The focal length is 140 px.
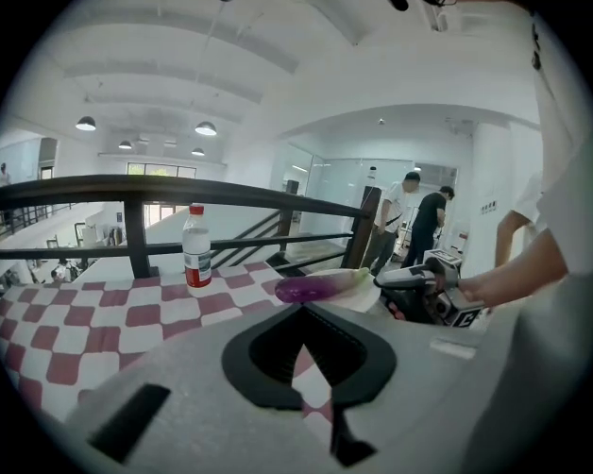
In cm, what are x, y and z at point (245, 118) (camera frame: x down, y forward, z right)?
(-372.3, 360.6, -163.3)

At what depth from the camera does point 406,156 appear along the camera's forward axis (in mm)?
2493

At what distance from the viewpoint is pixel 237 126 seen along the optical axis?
3.961m

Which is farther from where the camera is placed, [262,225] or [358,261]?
[262,225]

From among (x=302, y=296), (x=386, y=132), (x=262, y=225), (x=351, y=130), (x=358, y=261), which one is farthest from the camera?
(x=351, y=130)

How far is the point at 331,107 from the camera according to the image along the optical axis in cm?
152.0

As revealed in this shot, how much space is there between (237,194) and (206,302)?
1.209 ft

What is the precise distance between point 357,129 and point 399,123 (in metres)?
1.187

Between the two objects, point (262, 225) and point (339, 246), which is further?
point (339, 246)

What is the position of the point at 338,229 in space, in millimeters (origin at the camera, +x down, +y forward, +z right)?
(-189, 3732, 1121)

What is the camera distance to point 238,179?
14.801 feet

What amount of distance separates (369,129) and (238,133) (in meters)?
4.013

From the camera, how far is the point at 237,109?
10.278 ft

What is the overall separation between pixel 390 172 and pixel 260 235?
3239mm

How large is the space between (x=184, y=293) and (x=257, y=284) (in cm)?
21.2

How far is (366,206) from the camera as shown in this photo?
1401 millimetres

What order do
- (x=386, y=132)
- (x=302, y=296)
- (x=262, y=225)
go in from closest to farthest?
(x=302, y=296)
(x=262, y=225)
(x=386, y=132)

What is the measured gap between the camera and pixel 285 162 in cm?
329.7

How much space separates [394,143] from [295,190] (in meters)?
2.712

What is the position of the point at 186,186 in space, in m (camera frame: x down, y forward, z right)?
(-0.157, 0.373, -0.344)

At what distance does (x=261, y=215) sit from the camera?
2.220 meters

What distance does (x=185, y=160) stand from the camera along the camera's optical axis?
434.9cm

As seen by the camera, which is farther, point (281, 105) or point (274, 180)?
point (274, 180)
